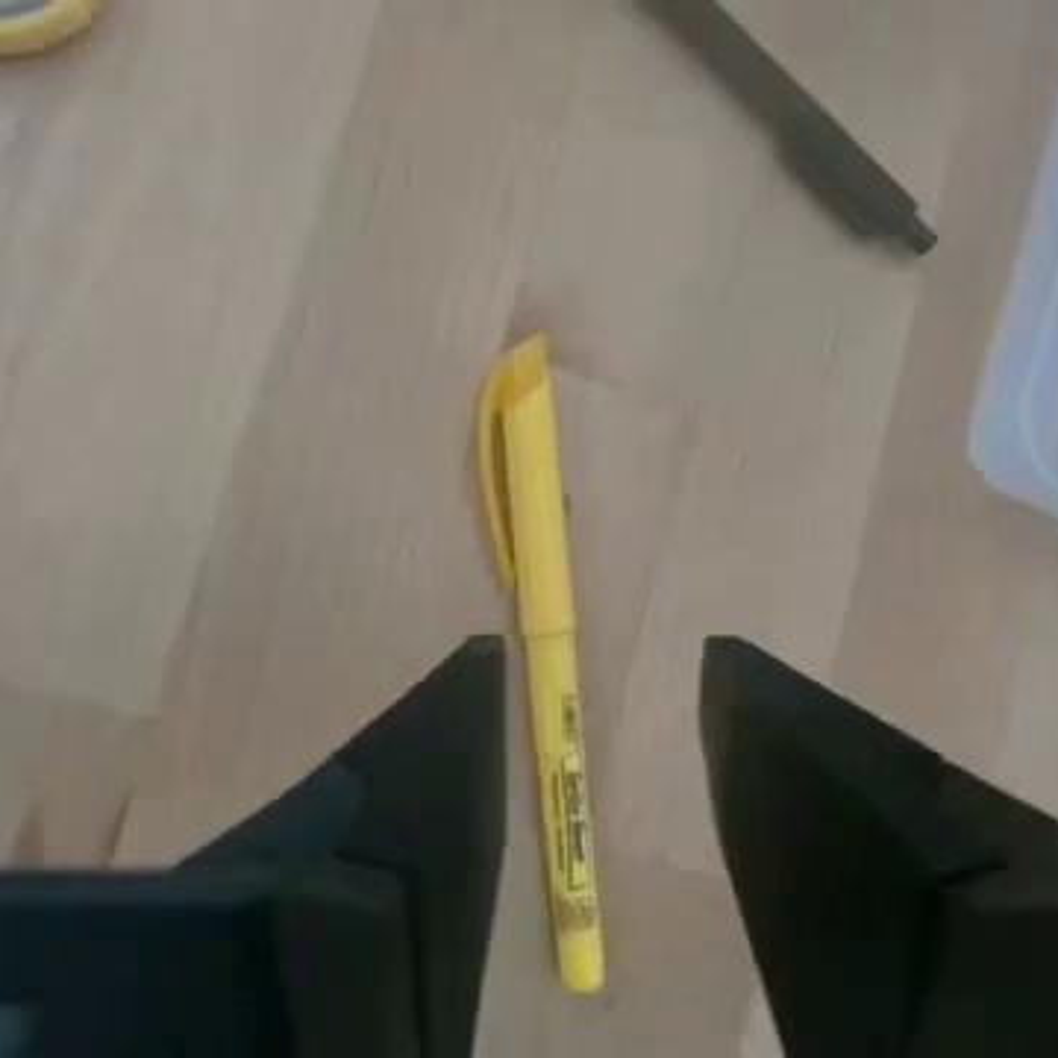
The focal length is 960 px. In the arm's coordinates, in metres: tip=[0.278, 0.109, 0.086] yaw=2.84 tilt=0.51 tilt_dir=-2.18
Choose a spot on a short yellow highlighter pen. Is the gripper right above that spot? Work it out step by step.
Short yellow highlighter pen: at (539, 692)
Where the gripper would land: (486, 670)
Error right in the picture ≈ 0.011 m
Error up in the picture ≈ -0.004 m
Picture right, in the arm's axes = (cos(yaw), sin(yaw)) = (cos(2.84), sin(2.84)) = (-0.955, 0.297)
Picture up, in the arm's axes = (-sin(yaw), cos(yaw)) = (-0.297, -0.955)
Move = error right × picture right + error up × picture up = 0.011 × (-0.955, 0.297) + (-0.004) × (-0.297, -0.955) = (-0.009, 0.007) m
New position = tip + move = (0.278, 0.109) + (-0.009, 0.007) = (0.269, 0.116) m
Distance to move = √((-0.009)² + 0.007²) = 0.011 m
Lined up (within 0.02 m)? 0.011 < 0.02, so yes
